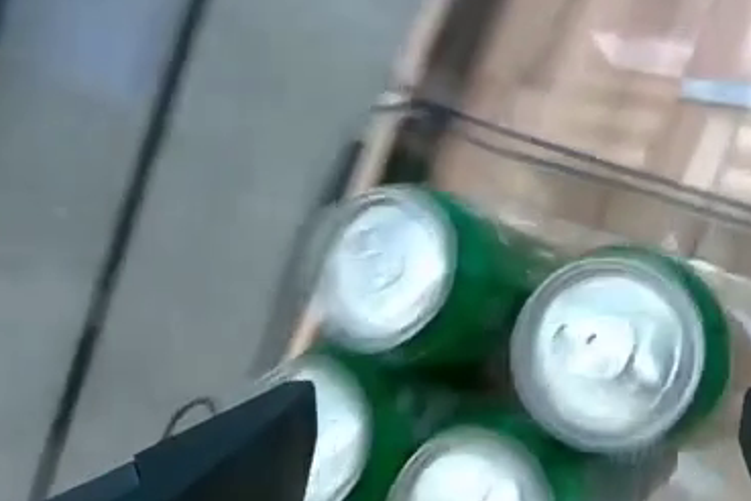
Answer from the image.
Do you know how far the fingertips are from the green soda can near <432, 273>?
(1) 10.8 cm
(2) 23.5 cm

(1) 10.8 cm

